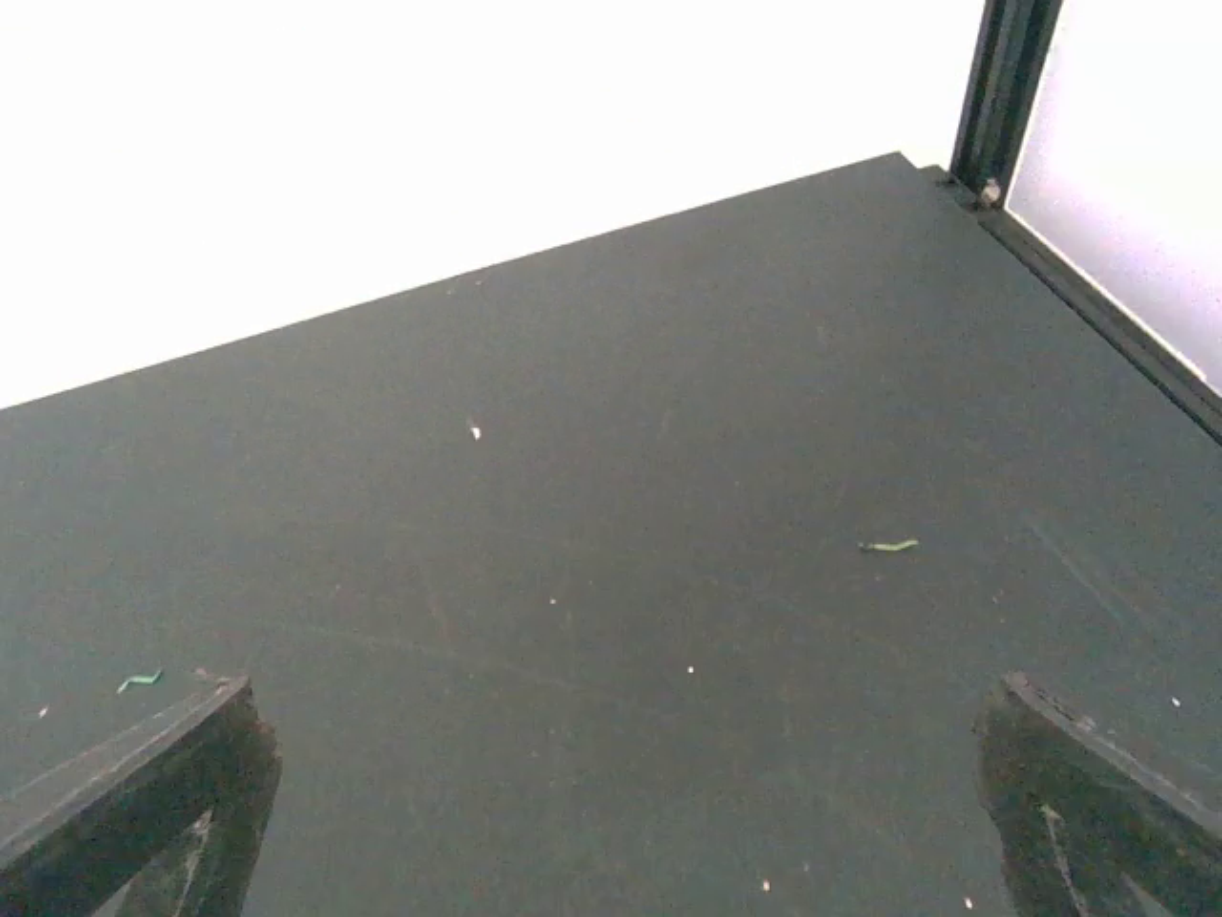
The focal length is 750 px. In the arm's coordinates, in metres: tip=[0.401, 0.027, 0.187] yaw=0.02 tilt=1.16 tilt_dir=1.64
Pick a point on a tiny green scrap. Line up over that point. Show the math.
Tiny green scrap: at (888, 547)
Spot straight below the gripper: below the picture
Gap right in the picture ≈ 0.088 m
Gap up in the picture ≈ 0.137 m
Picture right, in the arm's axes = (cos(yaw), sin(yaw)) = (cos(0.02), sin(0.02)) = (1.000, 0.020)
Picture up, in the arm's axes = (-sin(yaw), cos(yaw)) = (-0.020, 1.000)
Move = gap right * picture right + gap up * picture up = 0.088 * (1.000, 0.020) + 0.137 * (-0.020, 1.000) = (0.085, 0.139) m
Goal = tip + move = (0.401, 0.027) + (0.085, 0.139) = (0.486, 0.166) m
Length of the move = sqrt(0.085^2 + 0.139^2) = 0.163 m
Lined up before moving (within 0.02 m)? 0.163 >= 0.02, so no
